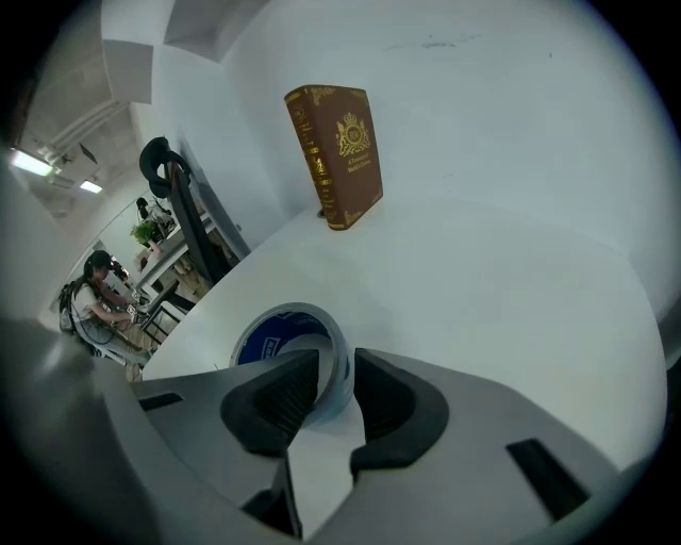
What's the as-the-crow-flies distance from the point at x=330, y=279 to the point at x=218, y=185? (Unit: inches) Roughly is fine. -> 20
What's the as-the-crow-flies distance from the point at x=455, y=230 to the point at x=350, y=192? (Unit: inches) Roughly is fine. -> 7
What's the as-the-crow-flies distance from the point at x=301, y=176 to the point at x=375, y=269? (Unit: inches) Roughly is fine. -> 15
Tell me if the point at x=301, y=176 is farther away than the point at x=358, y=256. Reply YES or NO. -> YES
